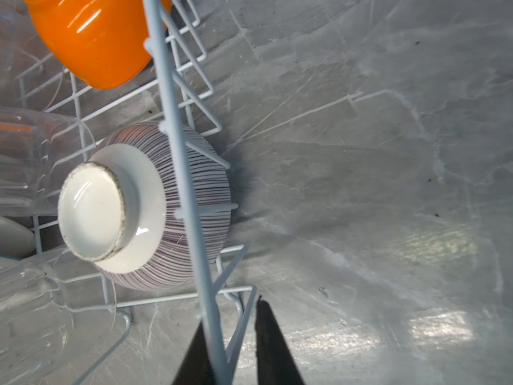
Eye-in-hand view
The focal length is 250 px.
To find the upturned orange bowl at pixel (x=83, y=22) in a copy of this photo rotated 180 degrees, should you look on the left or right?
Answer: Right
Sliding the camera sideways to get the upturned orange bowl at pixel (x=83, y=22) out of the shot quickest, which way should it move, right or left?
Answer: Right
